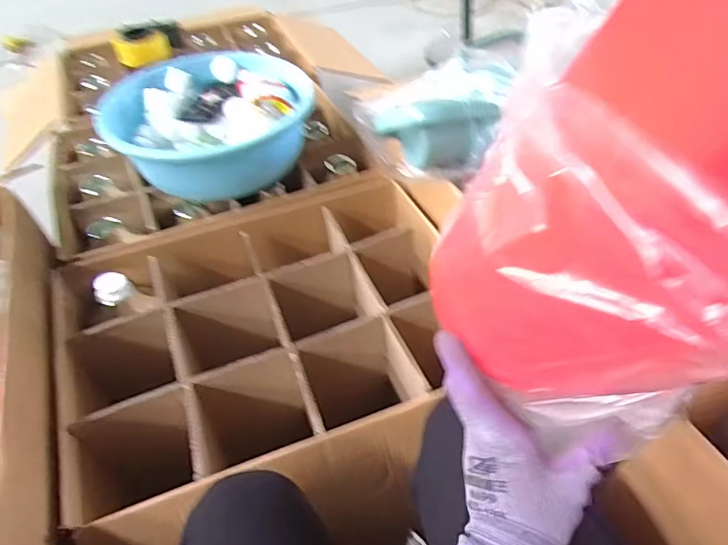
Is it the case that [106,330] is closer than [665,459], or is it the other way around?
[665,459]

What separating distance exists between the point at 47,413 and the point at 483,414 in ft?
1.891

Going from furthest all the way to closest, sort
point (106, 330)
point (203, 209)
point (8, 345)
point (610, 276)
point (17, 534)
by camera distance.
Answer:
point (203, 209), point (106, 330), point (8, 345), point (17, 534), point (610, 276)

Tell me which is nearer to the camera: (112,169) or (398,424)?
(398,424)

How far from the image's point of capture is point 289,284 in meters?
0.840

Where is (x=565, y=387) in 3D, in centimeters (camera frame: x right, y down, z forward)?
(11.3, 6.5, 28.7)

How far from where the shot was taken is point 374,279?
2.666ft

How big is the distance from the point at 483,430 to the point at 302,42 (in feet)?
4.250

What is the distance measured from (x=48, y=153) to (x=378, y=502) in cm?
99.3

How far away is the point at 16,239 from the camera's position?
0.795 m

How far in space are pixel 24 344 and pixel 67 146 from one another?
2.011 ft

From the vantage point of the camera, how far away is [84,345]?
75.8cm

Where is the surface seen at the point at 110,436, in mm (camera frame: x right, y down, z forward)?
(-321, 209, 674)

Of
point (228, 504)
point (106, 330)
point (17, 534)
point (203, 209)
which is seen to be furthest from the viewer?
point (203, 209)

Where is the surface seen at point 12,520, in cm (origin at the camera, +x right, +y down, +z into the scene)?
(-34.3, 24.3, 52.3)

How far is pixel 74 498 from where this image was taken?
61.1 centimetres

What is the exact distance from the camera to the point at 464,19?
199.6cm

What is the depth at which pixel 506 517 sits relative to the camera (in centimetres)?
33.1

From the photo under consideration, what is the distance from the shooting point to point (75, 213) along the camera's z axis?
1.001m

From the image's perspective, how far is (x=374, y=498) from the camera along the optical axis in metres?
0.647

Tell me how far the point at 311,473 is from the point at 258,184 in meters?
0.538

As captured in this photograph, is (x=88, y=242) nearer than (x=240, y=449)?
No

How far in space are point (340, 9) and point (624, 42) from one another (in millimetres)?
2763
